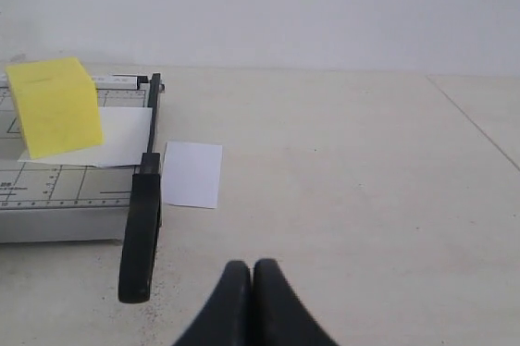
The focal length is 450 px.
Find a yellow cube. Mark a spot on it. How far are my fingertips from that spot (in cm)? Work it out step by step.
Where the fingertips would meet: pixel (252, 291), depth ≈ 12.0 cm
Yellow cube: pixel (55, 92), depth ≈ 37.3 cm
Ahead = object depth − fingertip depth = 37.3 − 12.0 = 25.3 cm
Right of the fingertips ≈ -16.1 cm
Down from the fingertips ≈ -9.5 cm
Distance = √(ahead² + right² + down²) = √(25.3² + (-16.1)² + (-9.5)²) = 31.5 cm
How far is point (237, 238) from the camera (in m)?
0.39
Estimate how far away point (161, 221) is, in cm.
39.2
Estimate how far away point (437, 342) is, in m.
0.32
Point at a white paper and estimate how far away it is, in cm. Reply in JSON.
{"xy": [191, 180], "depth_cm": 44.6}
